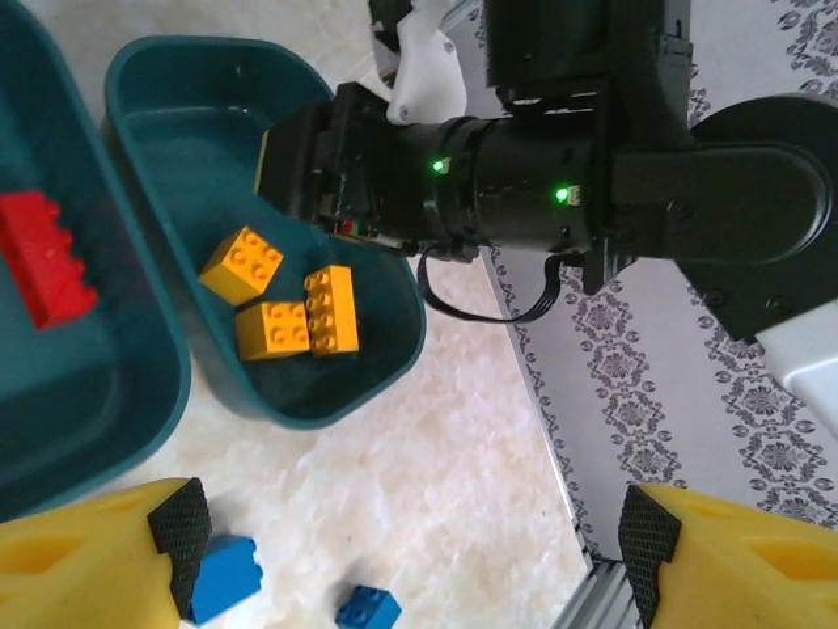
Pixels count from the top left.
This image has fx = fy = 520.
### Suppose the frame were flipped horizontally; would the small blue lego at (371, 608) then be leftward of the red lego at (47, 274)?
yes

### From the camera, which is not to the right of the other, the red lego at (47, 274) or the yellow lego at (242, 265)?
the red lego

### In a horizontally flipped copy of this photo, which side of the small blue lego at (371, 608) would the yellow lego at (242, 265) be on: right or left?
right

